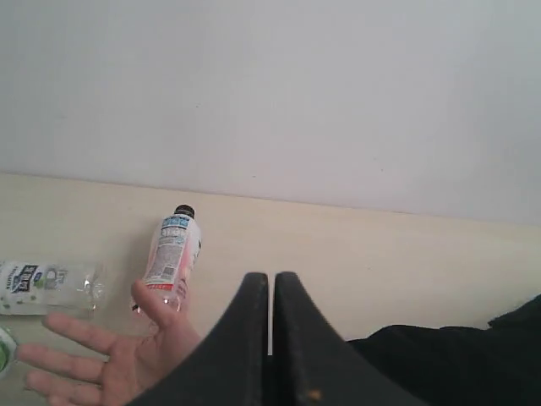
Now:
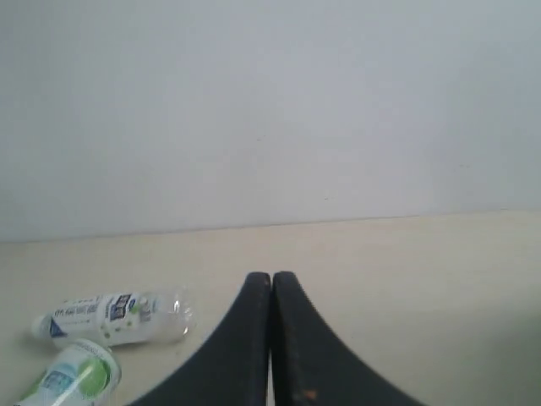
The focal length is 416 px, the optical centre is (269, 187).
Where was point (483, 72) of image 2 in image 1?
[418, 95]
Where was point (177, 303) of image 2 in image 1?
[87, 282]
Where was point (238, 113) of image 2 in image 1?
[176, 81]
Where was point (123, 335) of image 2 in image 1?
[25, 307]
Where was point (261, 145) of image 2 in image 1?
[195, 118]
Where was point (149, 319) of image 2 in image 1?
[55, 295]
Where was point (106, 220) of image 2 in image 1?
[11, 160]
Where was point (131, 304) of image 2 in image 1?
[37, 276]
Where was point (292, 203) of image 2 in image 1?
[218, 178]
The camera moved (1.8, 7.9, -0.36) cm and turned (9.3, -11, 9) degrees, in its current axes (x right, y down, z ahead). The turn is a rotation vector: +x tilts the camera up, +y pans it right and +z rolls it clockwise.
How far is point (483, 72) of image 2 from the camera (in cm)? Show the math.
In image 1: (418, 95)
Lens distortion: small
Without the rotation = (418, 95) rotated by (-9.3, 11, -9) degrees = (497, 129)
Shift in y = 129 - 72 = 57 px
Pixels from centre = 129 - 187 = -58 px
Depth = (focal length × move down - pixels from centre × move ahead) / shift = (416 × 7.9 - (-58) × (-0.36)) / 57 = (3286.4 - 20.88) / 57 = 3265.52 / 57 = 57.3 cm
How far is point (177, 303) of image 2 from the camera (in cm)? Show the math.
In image 1: (87, 282)
Lens distortion: small
Without the rotation = (87, 282) rotated by (-9.3, 11, -9) degrees = (190, 370)
Shift in y = 370 - 303 = 67 px
Pixels from centre = 370 - 187 = 183 px
Depth = (focal length × move down - pixels from centre × move ahead) / shift = (416 × 7.9 - 183 × (-0.36)) / 67 = (3286.4 - (-65.88)) / 67 = 3352.28 / 67 = 50.0 cm
